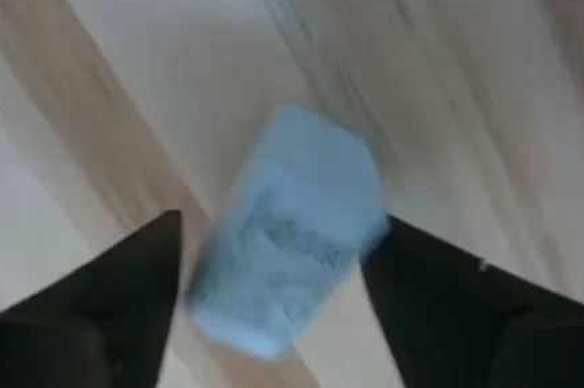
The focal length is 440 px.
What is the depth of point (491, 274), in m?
0.069
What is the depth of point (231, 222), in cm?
9.5
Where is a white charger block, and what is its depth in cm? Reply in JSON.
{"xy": [302, 221], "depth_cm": 8.8}
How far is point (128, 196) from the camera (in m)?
0.134
